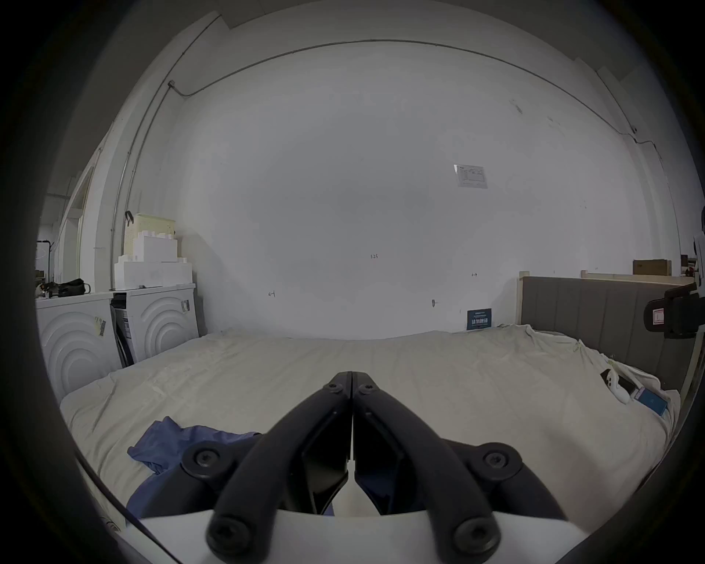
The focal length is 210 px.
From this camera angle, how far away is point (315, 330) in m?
1.216

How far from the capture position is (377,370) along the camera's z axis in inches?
28.05

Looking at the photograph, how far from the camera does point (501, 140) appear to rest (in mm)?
1026

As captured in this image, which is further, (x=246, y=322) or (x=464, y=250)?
(x=246, y=322)

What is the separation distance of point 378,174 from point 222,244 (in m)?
1.146

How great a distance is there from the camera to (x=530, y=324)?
886mm

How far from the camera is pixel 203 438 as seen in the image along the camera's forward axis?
29.9 cm

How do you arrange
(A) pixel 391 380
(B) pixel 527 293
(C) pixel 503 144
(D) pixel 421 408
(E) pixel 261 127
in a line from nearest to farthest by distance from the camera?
1. (D) pixel 421 408
2. (A) pixel 391 380
3. (B) pixel 527 293
4. (C) pixel 503 144
5. (E) pixel 261 127

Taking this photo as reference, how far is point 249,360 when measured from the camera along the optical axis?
30.85 inches

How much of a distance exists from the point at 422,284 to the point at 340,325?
530 mm

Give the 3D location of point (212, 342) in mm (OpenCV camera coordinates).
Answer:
(-792, 334, 966)

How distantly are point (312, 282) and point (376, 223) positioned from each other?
1.673ft

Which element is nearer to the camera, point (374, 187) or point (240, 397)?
point (240, 397)

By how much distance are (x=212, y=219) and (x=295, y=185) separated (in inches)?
27.39

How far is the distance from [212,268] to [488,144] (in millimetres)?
2166

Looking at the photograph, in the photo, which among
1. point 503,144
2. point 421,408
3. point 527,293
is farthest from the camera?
point 503,144

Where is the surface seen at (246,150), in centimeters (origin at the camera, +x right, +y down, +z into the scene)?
(-79.5, -98.7, 121.6)

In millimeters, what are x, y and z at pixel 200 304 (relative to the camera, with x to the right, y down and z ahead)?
(-1166, 170, 1307)

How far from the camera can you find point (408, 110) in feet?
3.581

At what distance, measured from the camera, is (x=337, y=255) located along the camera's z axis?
1.189m

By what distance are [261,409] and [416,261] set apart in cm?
102.9

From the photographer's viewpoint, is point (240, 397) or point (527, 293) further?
point (527, 293)

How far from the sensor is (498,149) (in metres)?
1.037
